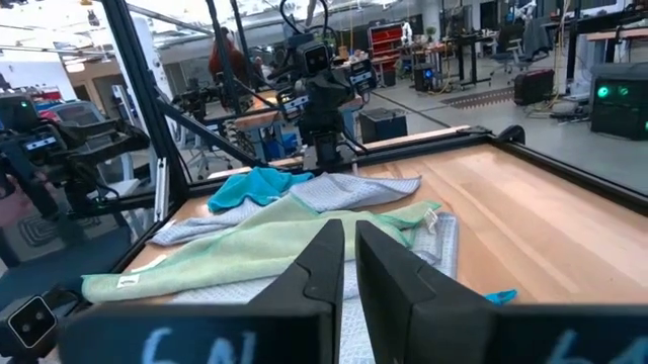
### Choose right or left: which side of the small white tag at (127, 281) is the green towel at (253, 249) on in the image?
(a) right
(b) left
a

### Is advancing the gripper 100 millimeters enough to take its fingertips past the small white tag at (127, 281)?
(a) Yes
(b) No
b

